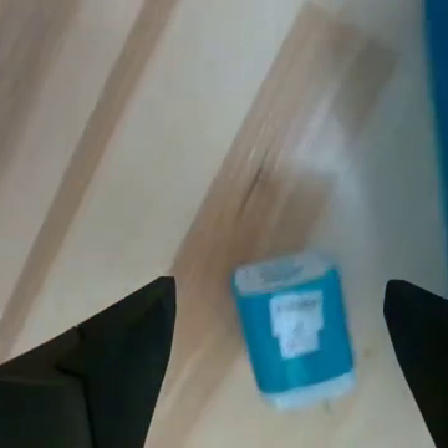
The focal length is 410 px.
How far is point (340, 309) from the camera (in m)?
0.121
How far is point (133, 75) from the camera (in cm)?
12.6
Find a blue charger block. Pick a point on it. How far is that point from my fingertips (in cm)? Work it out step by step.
Where the fingertips would meet: at (282, 295), depth: about 10.9 cm
Blue charger block: at (286, 288), depth: about 11.7 cm
Forward = object depth - fingertip depth = 11.7 - 10.9 = 0.8 cm
Right of the fingertips: about 0.2 cm
Down from the fingertips: about -0.1 cm
Total distance = sqrt(forward^2 + right^2 + down^2) = sqrt(0.8^2 + 0.2^2 + (-0.1)^2) = 0.8 cm
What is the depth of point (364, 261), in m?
0.147
